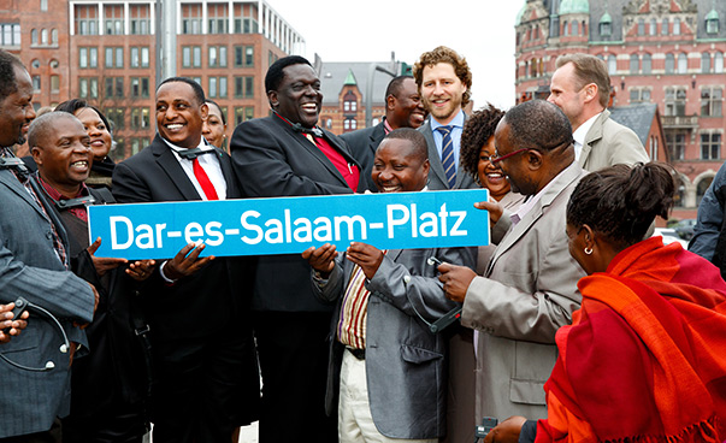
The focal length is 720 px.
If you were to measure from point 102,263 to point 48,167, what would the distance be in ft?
2.42

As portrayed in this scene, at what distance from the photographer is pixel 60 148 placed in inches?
157

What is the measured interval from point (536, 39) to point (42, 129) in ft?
251

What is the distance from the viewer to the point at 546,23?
74500 millimetres

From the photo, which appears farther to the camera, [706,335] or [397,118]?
[397,118]

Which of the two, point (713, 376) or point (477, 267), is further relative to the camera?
point (477, 267)

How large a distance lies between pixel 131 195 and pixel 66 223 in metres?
0.41

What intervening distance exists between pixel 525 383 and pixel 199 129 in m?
2.64

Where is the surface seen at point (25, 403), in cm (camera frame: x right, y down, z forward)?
(-138, 74, 292)

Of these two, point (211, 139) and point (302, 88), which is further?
point (211, 139)

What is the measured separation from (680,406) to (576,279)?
2.92 ft

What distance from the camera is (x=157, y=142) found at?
4500 mm

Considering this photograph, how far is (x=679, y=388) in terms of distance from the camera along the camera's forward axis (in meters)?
2.08

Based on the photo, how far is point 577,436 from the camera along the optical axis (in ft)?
7.28

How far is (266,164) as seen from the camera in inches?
167

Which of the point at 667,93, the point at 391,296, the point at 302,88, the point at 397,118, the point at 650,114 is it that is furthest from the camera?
the point at 667,93

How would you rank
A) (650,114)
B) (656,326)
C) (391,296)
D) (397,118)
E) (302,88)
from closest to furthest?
(656,326)
(391,296)
(302,88)
(397,118)
(650,114)

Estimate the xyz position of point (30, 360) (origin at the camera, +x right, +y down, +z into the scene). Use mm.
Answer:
(-1360, 569, 2932)

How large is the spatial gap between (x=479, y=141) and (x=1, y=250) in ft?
8.26

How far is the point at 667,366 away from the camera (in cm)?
207

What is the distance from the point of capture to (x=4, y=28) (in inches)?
3071

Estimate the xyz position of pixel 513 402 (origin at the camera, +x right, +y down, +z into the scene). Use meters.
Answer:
(0.64, 0.77, 3.04)

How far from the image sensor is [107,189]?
4520mm
